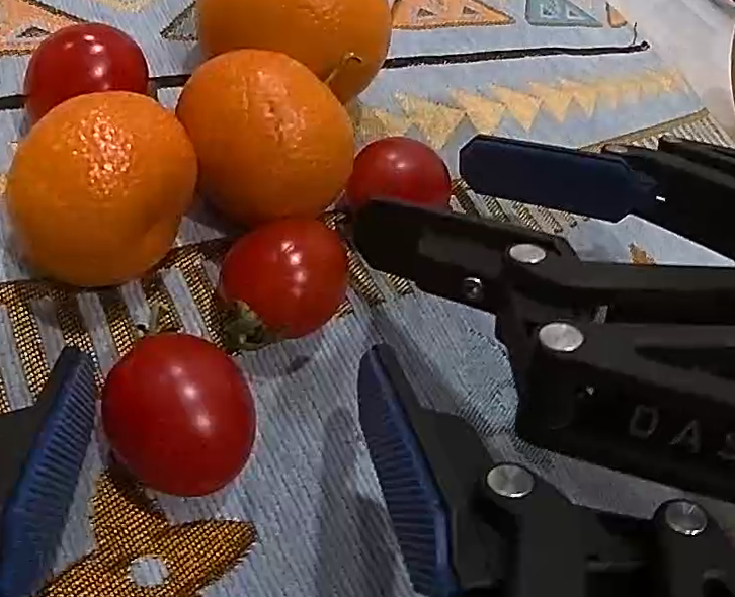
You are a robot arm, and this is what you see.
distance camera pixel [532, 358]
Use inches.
4 in
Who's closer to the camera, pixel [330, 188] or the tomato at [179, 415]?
the tomato at [179, 415]
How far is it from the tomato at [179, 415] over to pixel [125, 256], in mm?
36 mm
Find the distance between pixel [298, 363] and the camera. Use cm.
14 cm
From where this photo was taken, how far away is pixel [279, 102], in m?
0.13 m
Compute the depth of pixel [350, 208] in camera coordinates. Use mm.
173 mm
